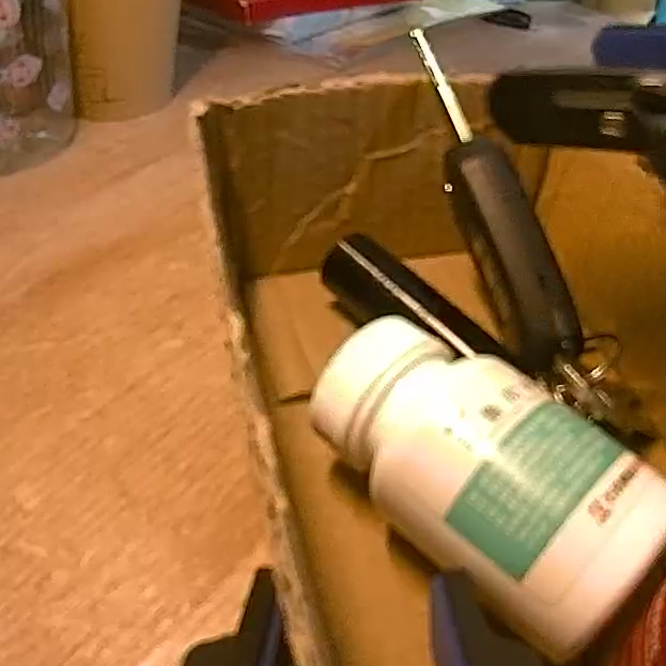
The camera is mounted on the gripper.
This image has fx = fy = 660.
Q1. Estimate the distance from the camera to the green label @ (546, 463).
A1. 0.116 m

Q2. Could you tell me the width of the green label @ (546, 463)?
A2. 0.018 m

